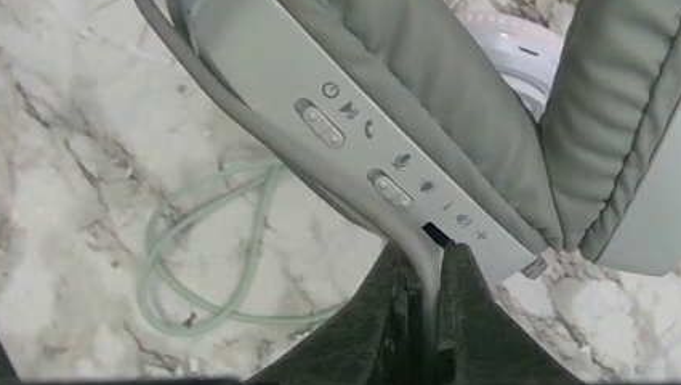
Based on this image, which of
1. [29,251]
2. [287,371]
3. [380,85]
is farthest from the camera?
[29,251]

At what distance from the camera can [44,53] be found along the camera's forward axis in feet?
1.42

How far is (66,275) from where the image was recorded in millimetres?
430

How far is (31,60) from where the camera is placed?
0.43 m

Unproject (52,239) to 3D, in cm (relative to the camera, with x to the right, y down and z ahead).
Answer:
(-16.1, 2.6, 43.1)

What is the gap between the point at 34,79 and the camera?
0.43 metres

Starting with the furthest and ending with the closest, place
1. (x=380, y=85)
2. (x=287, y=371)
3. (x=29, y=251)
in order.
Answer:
(x=29, y=251) → (x=380, y=85) → (x=287, y=371)

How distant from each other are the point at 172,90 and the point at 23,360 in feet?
0.57

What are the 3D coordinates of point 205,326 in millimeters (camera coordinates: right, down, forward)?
(-78, 79, 437)

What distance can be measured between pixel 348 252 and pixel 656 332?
228 millimetres

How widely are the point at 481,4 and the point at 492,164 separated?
0.34 metres

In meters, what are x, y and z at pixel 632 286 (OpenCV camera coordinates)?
(0.207, 0.067, 0.470)

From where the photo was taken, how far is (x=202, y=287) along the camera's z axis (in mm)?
439

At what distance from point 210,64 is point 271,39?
1.5 centimetres

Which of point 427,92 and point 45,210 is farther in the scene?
point 45,210

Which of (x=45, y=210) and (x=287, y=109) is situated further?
(x=45, y=210)

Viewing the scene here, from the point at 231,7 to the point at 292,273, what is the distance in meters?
0.31

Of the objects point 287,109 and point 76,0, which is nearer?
point 287,109

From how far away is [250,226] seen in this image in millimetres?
443

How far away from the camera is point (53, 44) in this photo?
435mm

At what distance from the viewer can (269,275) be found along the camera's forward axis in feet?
1.45

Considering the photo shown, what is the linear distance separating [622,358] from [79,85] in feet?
1.29

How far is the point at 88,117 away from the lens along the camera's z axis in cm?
43.5
